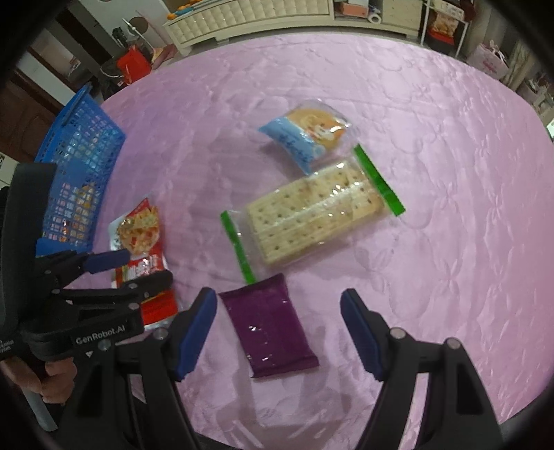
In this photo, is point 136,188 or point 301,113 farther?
point 136,188

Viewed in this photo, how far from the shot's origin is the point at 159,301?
173mm

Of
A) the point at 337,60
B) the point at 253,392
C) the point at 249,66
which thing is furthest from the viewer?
the point at 249,66

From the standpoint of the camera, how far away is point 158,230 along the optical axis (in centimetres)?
18.6

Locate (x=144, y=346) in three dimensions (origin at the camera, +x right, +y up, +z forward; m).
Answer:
(-0.052, -0.043, 0.061)

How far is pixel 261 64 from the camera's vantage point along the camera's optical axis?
0.752 feet

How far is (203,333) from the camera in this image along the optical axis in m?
0.090

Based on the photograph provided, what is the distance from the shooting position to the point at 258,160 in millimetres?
189

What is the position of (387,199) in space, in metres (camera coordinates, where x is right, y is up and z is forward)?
(0.084, 0.028, 0.146)

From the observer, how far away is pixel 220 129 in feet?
0.690

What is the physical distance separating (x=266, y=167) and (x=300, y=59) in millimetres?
191

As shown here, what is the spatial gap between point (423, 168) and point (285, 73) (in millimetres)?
202

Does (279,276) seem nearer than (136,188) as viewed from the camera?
Yes

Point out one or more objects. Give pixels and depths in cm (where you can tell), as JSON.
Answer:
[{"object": "purple packet", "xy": [268, 322], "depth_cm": 14.9}, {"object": "blue-and-clear biscuit bag", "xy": [304, 134]}, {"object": "pink-covered table", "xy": [433, 138], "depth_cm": 15.8}]

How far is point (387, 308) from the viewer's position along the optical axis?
0.140 metres

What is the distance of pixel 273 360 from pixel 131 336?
4.07 inches

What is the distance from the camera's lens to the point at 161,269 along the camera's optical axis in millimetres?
176

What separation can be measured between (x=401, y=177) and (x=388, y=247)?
0.212ft
